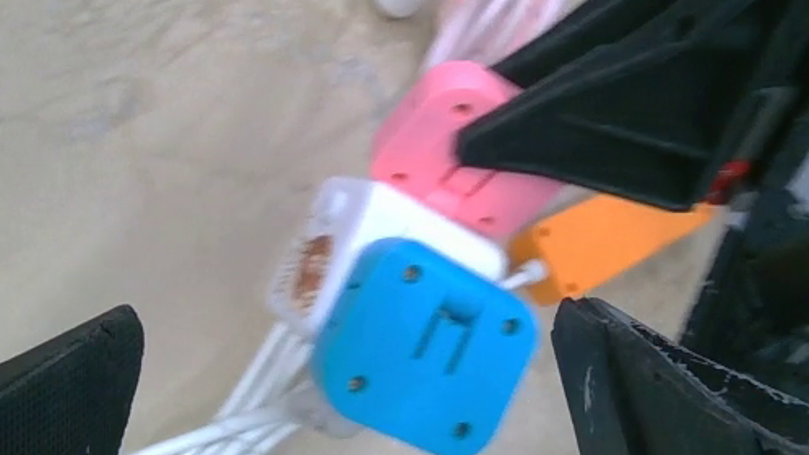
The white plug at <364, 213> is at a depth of 22.3 cm.
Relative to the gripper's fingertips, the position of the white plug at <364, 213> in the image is higher.
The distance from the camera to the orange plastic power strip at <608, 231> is 43.5 cm.
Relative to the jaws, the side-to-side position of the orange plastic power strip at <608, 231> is 14.0 cm to the right.
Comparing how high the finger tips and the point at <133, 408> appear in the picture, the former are higher.
